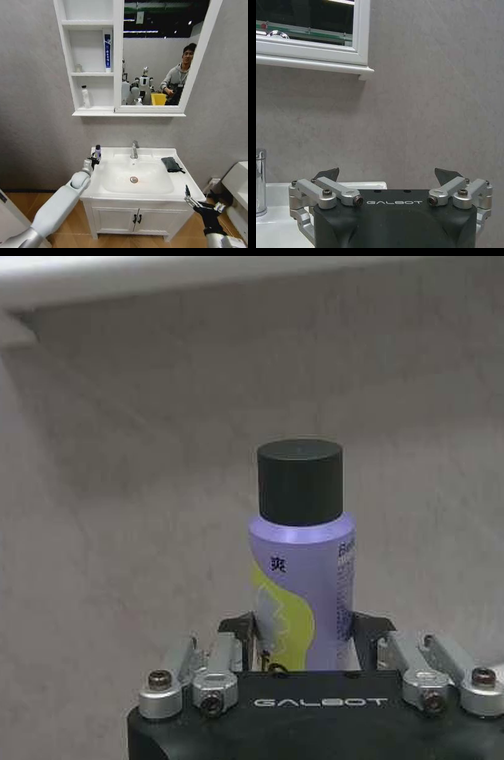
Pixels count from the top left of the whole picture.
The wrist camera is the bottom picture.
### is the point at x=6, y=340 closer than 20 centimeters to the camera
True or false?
false

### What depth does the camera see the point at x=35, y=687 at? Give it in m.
The camera is 0.418 meters from the point at x=35, y=687.

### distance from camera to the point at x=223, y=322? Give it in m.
About 0.392 meters from the camera.

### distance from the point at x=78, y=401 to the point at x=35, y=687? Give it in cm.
Just about 24.3 centimeters.

